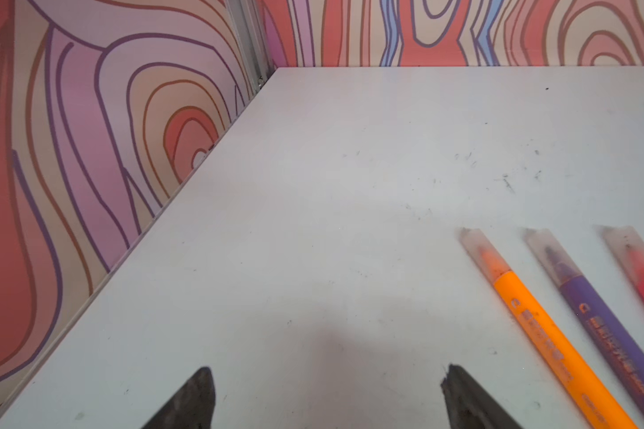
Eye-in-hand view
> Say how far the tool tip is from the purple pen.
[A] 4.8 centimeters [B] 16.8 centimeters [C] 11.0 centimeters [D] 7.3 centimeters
[B]
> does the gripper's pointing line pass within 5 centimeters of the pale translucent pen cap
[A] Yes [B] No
[B]
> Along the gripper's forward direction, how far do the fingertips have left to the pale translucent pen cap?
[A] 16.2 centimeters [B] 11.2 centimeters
[B]
